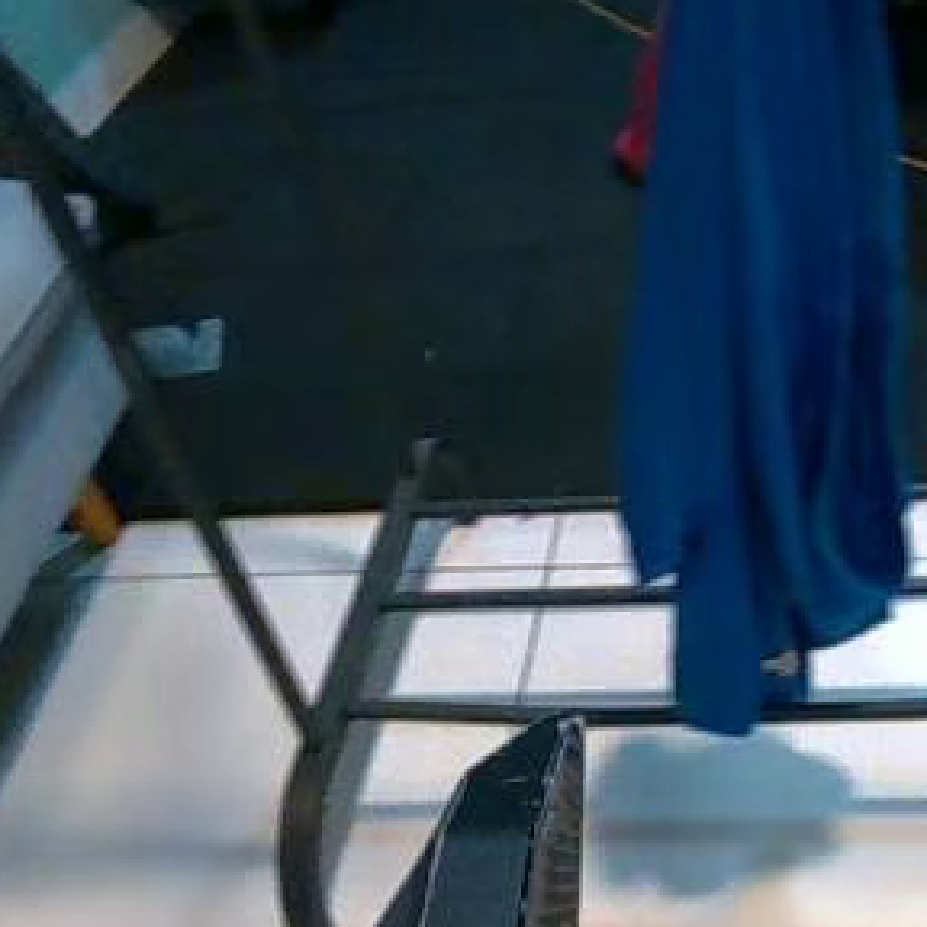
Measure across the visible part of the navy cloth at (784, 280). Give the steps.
Real size ~ 12.6 cm
Endpoints: (638, 280), (899, 280)
Size in pixels = 899 - 638 = 261 px
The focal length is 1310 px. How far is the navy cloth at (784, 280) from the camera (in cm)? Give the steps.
Distance from the camera = focal length * real size / size in pixels = 1310 * 12.6 / 261 = 63.2 cm
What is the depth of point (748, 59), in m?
0.531
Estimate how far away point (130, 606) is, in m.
1.216
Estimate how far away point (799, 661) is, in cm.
85.1
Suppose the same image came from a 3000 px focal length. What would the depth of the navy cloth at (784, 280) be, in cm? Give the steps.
Distance from the camera = focal length * real size / size in pixels = 3000 * 12.6 / 261 = 144.8 cm
